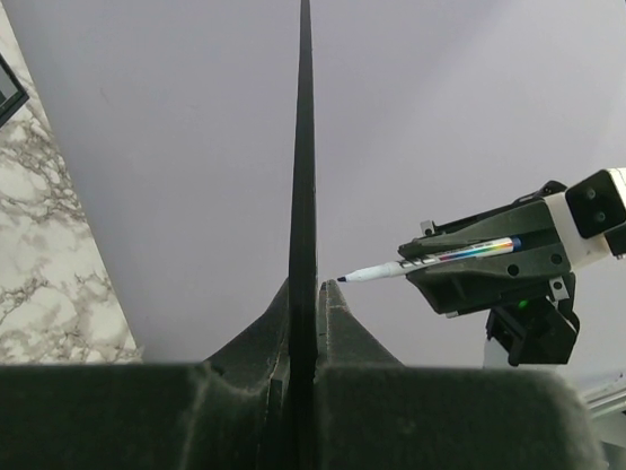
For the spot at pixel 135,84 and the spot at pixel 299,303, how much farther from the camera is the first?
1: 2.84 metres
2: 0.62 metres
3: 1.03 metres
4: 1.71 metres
2
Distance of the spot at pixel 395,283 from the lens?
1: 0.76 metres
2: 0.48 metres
1
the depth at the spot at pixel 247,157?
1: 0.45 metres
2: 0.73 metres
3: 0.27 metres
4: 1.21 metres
2
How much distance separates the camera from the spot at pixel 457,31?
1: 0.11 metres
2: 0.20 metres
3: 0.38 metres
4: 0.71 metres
4
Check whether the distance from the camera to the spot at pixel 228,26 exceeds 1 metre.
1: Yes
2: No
2
